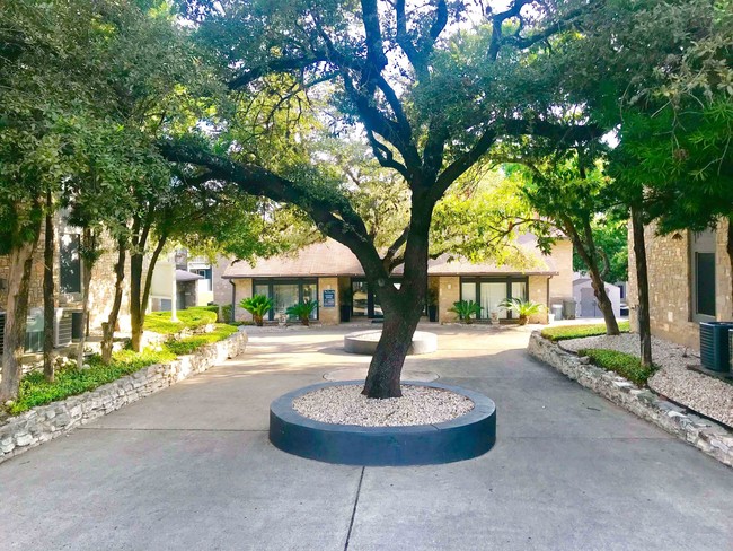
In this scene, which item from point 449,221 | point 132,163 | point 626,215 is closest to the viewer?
point 132,163

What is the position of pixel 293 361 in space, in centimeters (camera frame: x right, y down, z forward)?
(-186, 221, 1368)

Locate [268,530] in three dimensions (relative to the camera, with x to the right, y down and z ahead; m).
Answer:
(-0.79, 2.05, 4.31)

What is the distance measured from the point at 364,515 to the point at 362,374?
693 centimetres

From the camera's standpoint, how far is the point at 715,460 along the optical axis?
588 centimetres

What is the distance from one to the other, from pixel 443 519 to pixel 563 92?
502 cm

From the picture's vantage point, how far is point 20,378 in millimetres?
7609

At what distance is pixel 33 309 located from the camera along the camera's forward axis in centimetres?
1035

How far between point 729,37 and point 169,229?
976 centimetres

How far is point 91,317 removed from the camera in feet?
43.9

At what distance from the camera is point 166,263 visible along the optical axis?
18516 mm

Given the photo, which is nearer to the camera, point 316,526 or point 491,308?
point 316,526

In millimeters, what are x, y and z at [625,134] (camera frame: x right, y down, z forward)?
(2351, -1275, 4852)

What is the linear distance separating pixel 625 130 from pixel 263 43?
4.72 meters

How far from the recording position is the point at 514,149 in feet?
28.9

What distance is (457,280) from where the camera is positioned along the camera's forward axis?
2389 centimetres

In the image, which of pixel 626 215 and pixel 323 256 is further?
pixel 323 256

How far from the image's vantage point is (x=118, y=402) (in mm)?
8641

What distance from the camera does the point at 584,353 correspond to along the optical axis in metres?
11.3

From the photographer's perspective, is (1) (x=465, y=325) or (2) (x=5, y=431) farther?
(1) (x=465, y=325)

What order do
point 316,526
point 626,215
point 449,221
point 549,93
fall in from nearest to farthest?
point 316,526 → point 549,93 → point 626,215 → point 449,221

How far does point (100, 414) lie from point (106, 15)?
557 centimetres

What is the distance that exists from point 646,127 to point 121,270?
359 inches
